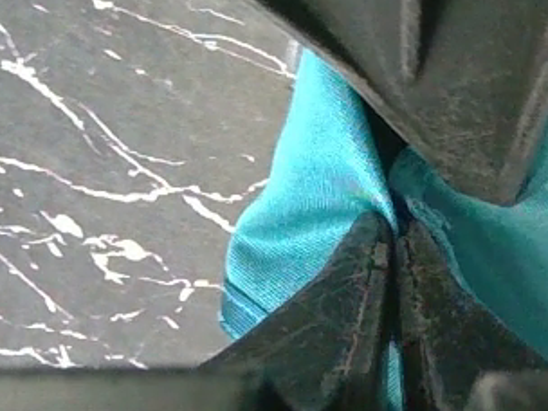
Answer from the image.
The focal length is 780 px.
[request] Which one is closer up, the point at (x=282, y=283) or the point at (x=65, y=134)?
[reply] the point at (x=282, y=283)
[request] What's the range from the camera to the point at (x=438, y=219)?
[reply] approx. 15.0 centimetres
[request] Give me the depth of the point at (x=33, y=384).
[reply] approx. 3.6 centimetres
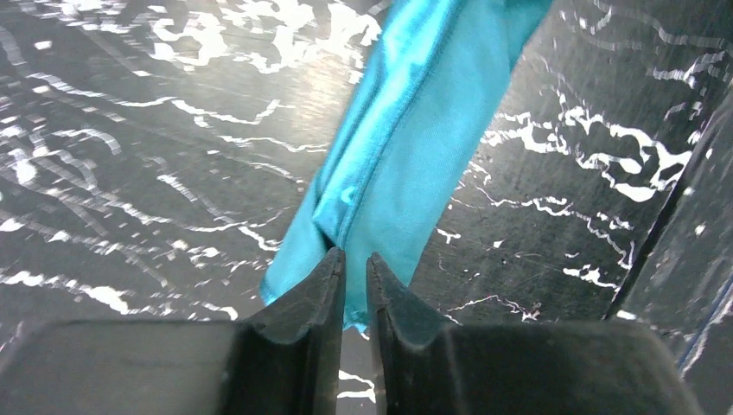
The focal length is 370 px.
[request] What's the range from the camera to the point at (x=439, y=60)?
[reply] approx. 20.3 centimetres
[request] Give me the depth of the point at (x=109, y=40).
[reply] approx. 22.6 centimetres
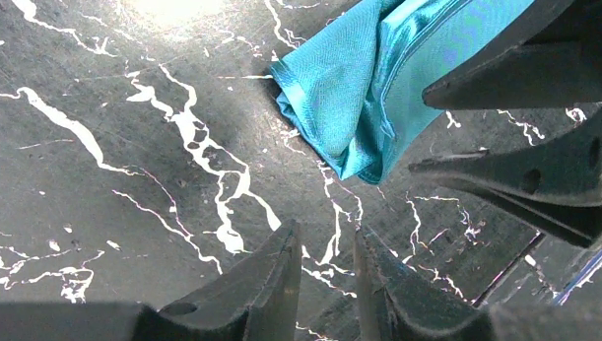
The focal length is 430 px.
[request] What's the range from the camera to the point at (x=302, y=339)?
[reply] approx. 29.2 centimetres
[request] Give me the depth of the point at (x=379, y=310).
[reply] approx. 7.8 centimetres
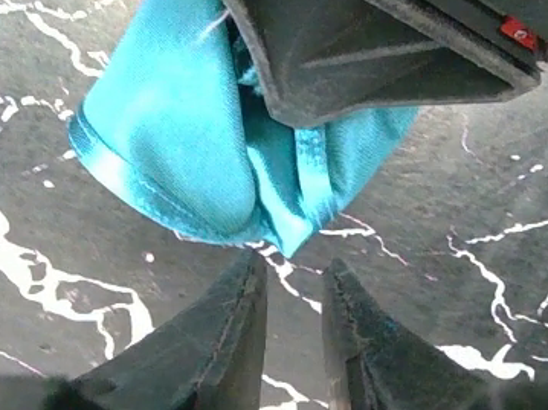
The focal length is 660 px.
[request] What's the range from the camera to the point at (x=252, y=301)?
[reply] approx. 12.1 centimetres
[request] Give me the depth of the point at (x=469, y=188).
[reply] approx. 21.7 centimetres
